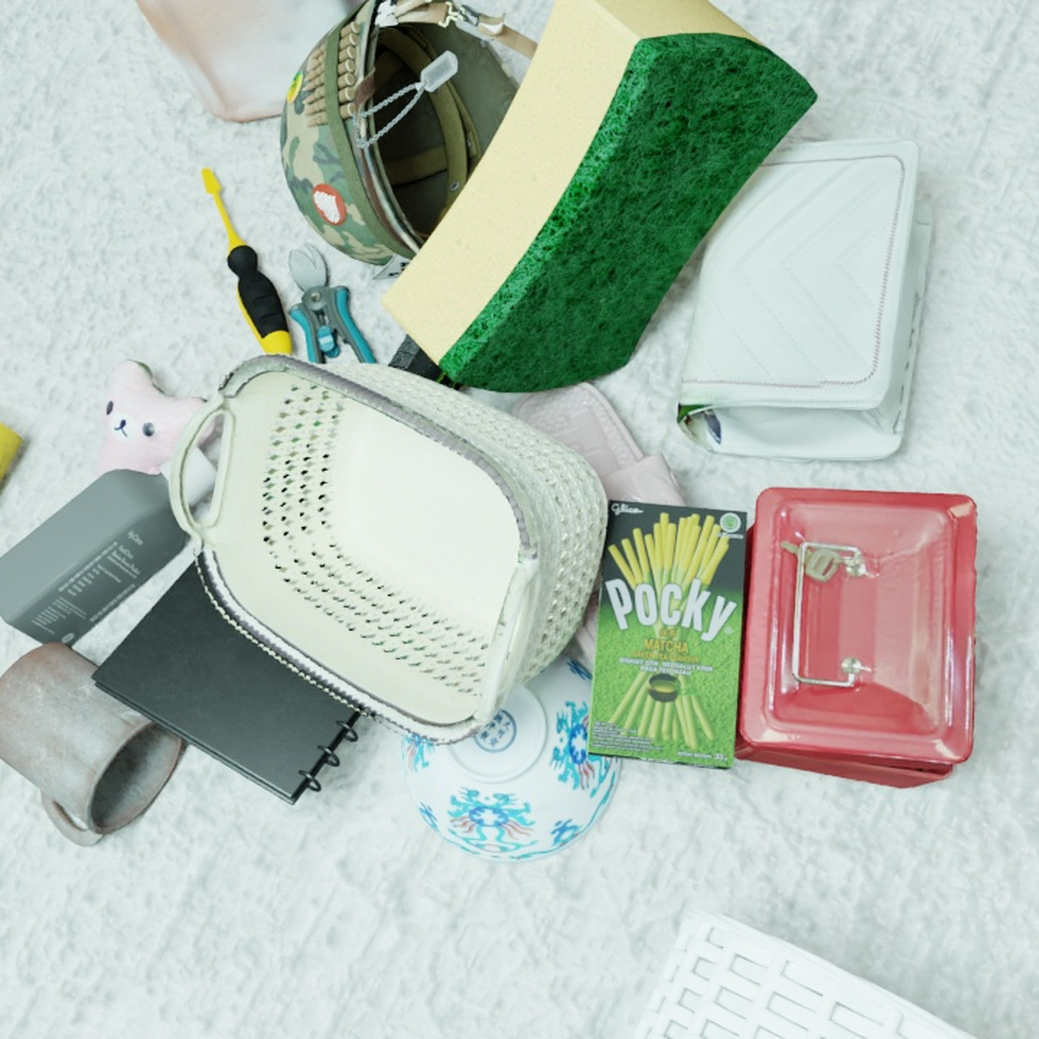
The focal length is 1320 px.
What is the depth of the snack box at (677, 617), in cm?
76.7
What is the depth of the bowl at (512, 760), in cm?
82.5
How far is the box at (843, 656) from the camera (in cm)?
78.0
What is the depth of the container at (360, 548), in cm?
77.9
